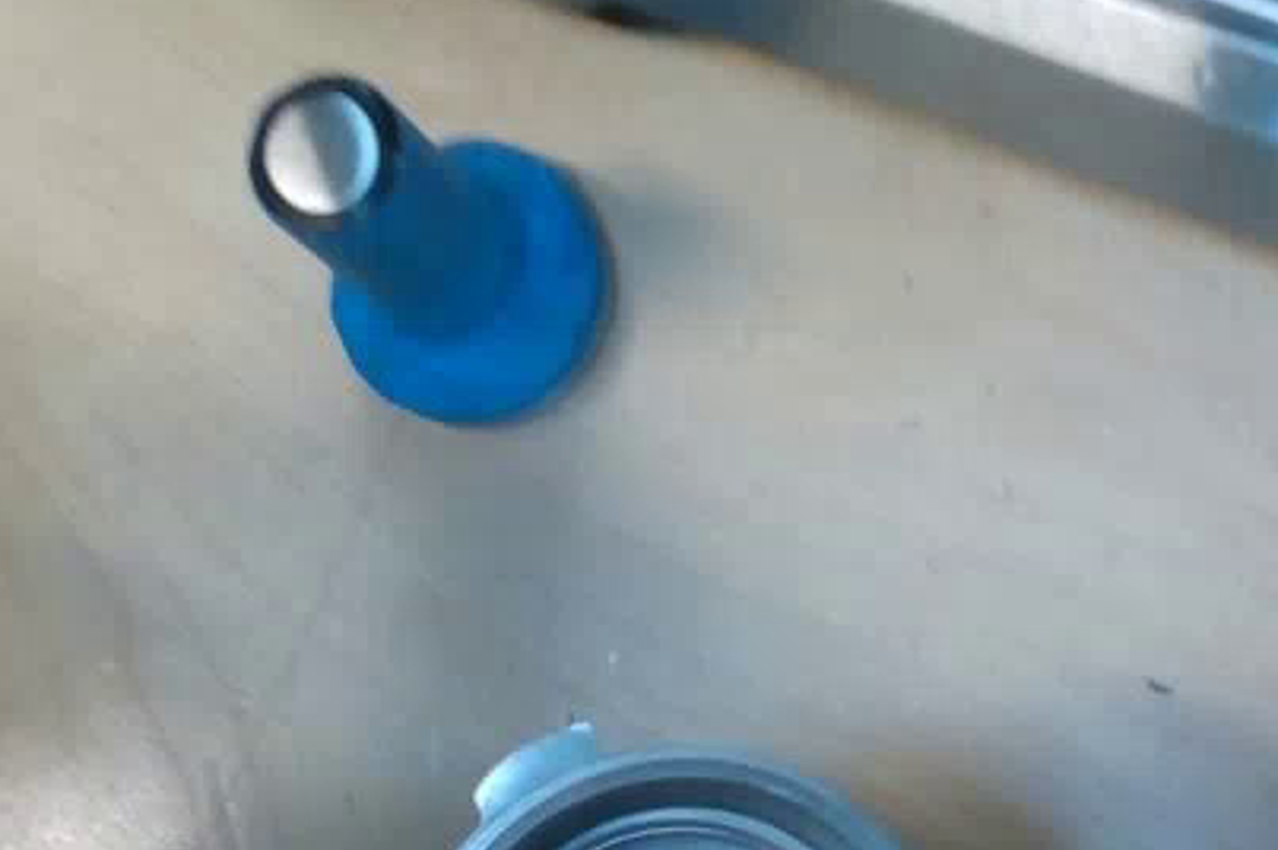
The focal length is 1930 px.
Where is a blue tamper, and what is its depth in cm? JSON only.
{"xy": [448, 258], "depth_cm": 31.4}
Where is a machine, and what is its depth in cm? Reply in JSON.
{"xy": [1162, 55], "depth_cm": 28.0}
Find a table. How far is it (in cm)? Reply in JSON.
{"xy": [1162, 594], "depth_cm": 32.5}
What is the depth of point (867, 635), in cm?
33.5
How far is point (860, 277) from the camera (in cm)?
34.3
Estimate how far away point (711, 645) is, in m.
0.340
